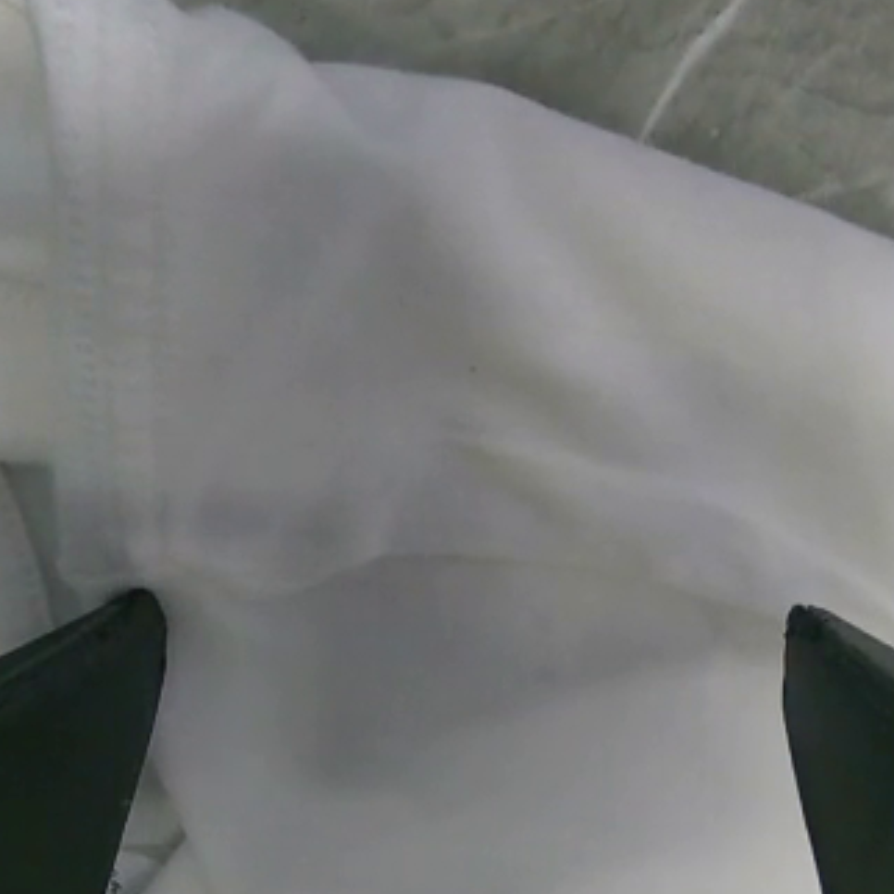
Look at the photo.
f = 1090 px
Please find the distance between the white t-shirt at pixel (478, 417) and the gripper's fingertips. Roughly is fine.
The distance from the fingertips to the white t-shirt is 3cm.
